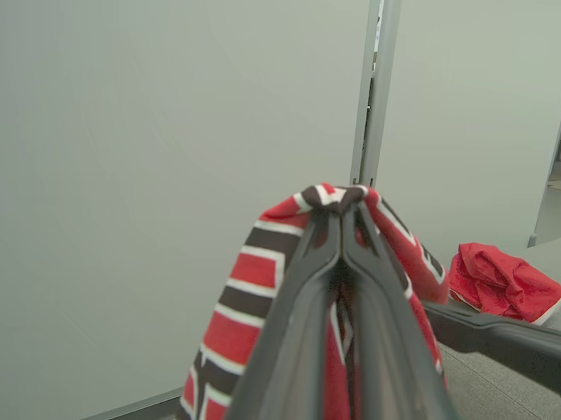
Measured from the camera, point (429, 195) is 37.5 inches away.
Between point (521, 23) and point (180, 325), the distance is 48.4 inches.
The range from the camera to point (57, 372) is 26.1 inches.
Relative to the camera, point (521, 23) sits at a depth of 36.2 inches.
